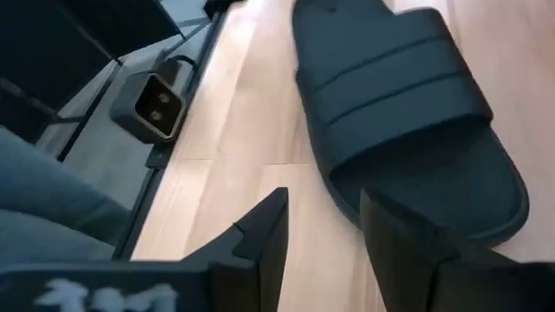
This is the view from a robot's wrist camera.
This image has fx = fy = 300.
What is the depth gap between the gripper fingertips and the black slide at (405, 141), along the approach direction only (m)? It's 0.050 metres.
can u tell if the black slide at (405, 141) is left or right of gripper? Right, as far as I can tell.
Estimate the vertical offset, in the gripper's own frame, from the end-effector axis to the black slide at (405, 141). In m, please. Approximately 0.005 metres up.
